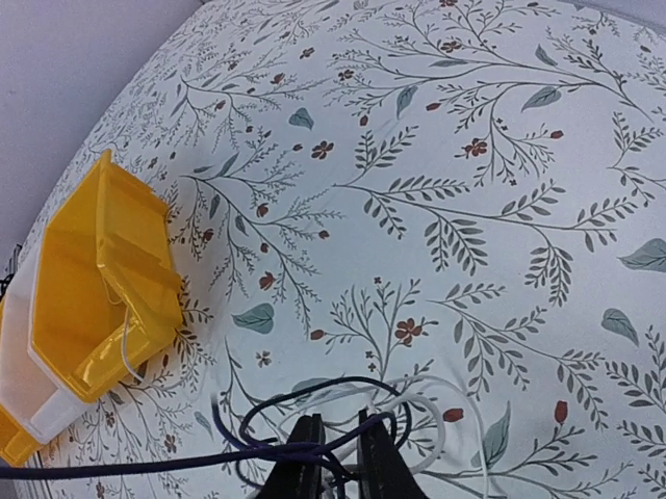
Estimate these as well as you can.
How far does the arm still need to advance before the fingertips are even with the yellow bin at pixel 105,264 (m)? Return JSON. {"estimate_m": 0.101}
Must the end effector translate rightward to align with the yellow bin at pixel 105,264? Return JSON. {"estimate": false}
